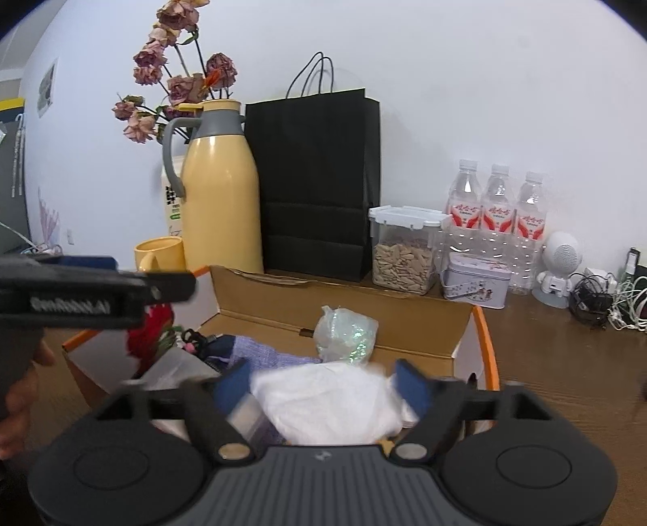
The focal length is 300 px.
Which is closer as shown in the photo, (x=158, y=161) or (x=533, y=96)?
(x=533, y=96)

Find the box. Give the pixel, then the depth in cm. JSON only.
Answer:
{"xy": [465, 348], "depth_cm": 26.0}

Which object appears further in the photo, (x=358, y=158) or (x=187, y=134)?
(x=187, y=134)

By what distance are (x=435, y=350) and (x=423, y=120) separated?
0.420m

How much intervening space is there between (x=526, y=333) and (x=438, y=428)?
15.28 inches

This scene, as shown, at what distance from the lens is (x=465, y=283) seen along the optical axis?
424 mm

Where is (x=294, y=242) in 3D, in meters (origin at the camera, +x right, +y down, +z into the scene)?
(-0.054, -0.089, 0.538)

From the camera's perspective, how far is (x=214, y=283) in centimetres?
37.7

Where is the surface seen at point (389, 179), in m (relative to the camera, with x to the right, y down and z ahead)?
(0.125, -0.216, 0.541)

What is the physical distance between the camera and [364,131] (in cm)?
41.4

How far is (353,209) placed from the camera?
1.549 ft

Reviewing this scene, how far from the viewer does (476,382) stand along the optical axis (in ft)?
0.659

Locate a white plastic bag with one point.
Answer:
[332,401]

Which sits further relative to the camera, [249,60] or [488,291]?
[249,60]

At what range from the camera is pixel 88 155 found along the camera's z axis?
885 mm

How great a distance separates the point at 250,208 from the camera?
457mm

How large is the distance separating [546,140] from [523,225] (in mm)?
181

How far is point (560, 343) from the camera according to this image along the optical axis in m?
0.322

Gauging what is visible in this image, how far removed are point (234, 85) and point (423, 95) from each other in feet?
1.429
